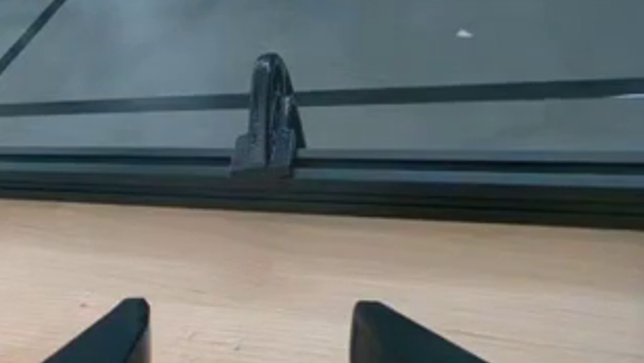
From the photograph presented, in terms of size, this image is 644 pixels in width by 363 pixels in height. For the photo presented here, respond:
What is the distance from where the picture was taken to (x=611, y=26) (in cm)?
190.2

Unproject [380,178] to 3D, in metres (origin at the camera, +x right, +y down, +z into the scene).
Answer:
(0.022, -0.001, 0.281)

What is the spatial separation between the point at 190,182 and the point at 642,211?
175 mm

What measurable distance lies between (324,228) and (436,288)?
0.054 m

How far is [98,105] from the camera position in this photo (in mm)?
2026

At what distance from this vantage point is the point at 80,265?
28.6cm

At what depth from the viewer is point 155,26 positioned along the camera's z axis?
7.766 feet

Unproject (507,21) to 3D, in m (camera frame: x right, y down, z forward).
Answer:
(0.488, -0.429, 1.995)

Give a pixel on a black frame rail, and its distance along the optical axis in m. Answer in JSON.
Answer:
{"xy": [151, 170], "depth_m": 0.310}

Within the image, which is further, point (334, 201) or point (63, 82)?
point (63, 82)

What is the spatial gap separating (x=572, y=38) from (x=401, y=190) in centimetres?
174.6

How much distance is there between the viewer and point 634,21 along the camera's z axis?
6.211ft

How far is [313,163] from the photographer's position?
292 millimetres

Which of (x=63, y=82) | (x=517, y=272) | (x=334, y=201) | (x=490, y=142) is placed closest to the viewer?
(x=517, y=272)

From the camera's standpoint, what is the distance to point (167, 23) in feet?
7.755

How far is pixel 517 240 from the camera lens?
264mm

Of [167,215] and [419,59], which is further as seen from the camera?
[419,59]

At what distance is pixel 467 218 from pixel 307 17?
2006mm
